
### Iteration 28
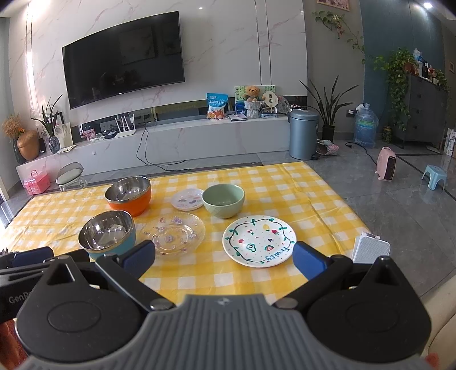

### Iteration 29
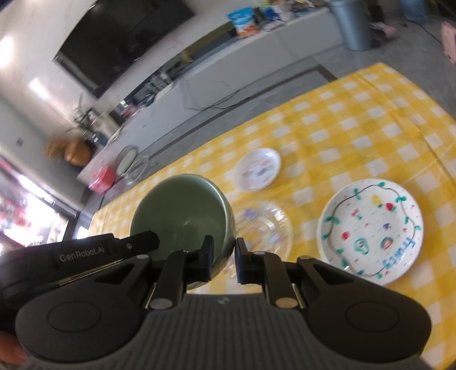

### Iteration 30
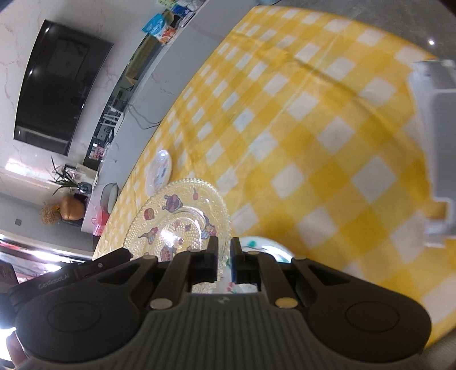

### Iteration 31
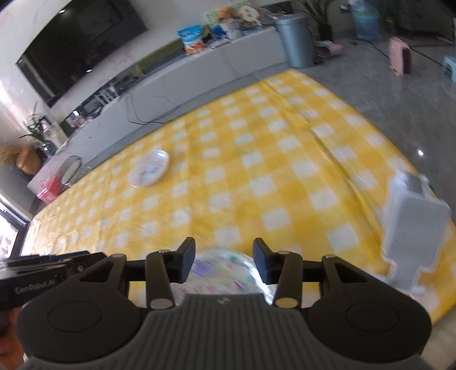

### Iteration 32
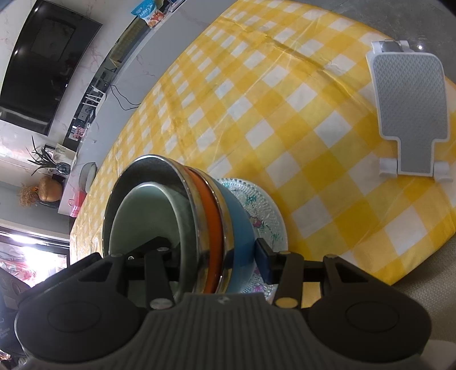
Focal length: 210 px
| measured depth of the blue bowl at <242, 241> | 11.9 cm. |
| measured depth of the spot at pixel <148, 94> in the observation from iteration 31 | 147.4 cm. |
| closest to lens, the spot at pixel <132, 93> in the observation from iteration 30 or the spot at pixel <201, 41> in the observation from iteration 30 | The spot at pixel <201, 41> in the observation from iteration 30. |
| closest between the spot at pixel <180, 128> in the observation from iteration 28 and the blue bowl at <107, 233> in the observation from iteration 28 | The blue bowl at <107, 233> in the observation from iteration 28. |
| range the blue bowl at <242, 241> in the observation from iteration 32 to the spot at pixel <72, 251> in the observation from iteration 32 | 94.0 cm. |
